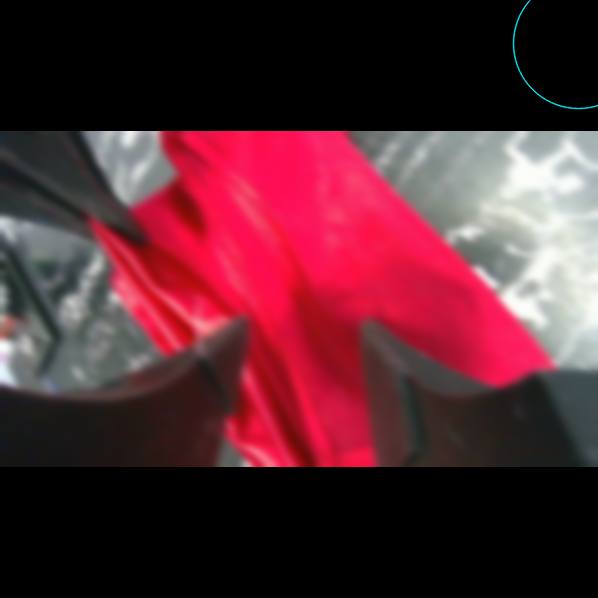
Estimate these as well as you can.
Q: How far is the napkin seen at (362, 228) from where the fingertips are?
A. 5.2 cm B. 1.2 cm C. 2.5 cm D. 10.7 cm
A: A.
